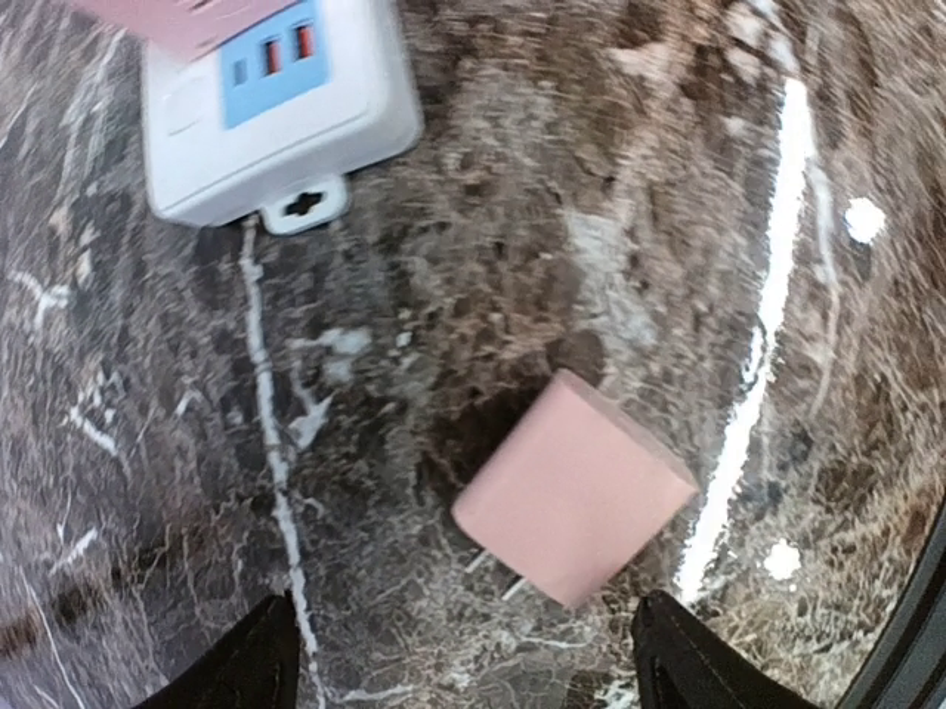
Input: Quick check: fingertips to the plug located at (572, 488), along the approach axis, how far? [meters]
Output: 0.023 meters
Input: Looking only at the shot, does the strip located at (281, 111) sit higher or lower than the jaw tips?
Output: higher
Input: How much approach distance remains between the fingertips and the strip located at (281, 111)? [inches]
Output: 2.5 inches
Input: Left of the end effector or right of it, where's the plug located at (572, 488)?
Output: right
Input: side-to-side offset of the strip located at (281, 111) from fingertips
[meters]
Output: 0.047 meters to the left
